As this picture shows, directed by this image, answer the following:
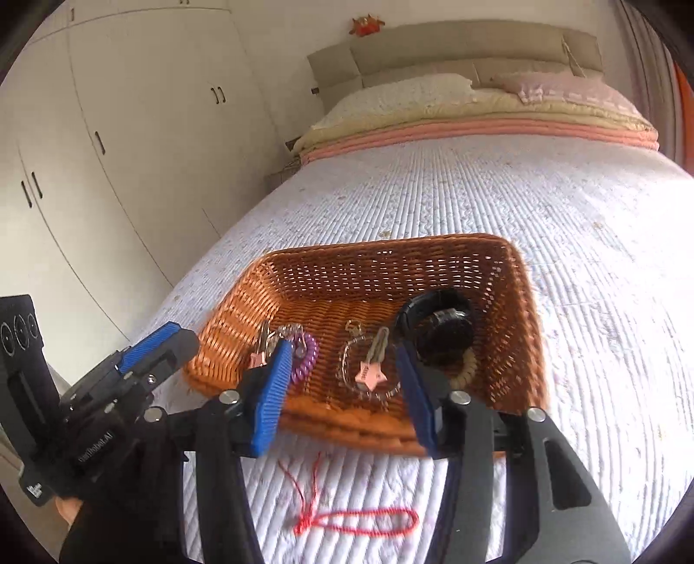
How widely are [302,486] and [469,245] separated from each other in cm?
24.7

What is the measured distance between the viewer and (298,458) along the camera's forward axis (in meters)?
0.178

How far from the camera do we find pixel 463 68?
3.230 ft

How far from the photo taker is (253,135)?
1.561 metres

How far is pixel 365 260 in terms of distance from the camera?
0.886 ft

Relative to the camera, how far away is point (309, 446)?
185 millimetres

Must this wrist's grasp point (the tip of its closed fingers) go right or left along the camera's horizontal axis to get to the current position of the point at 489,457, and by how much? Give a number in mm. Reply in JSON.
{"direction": "right", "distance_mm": 36}

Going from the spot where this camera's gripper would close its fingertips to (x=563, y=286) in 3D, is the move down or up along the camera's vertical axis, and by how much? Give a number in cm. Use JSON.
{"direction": "up", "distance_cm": 3.1}

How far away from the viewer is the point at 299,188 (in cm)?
76.9

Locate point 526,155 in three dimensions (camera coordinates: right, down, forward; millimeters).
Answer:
(485, -341, 537)

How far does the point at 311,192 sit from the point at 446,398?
0.686m

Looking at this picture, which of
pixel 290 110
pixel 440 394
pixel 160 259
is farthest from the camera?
pixel 290 110

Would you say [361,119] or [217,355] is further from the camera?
[361,119]

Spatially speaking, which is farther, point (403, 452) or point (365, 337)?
point (365, 337)

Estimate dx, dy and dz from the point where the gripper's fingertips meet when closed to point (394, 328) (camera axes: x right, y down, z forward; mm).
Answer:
(37, 0, 81)

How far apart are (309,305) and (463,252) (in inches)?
6.85

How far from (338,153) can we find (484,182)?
70.8 cm

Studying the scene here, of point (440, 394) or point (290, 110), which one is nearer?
point (440, 394)

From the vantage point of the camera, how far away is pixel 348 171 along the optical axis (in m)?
0.759

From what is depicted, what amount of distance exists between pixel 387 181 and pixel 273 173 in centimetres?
130.1

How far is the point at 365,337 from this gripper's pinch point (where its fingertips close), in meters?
0.099

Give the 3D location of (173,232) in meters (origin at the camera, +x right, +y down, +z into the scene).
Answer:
(-0.848, -0.245, 1.101)

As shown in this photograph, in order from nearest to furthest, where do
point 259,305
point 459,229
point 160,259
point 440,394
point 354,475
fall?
point 440,394, point 354,475, point 259,305, point 459,229, point 160,259

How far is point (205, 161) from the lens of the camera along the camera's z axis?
4.063 feet

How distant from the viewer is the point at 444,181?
50.6 cm

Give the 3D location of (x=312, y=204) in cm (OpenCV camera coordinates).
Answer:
(-7.7, -18.1, 60.4)

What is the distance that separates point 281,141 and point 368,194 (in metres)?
1.648
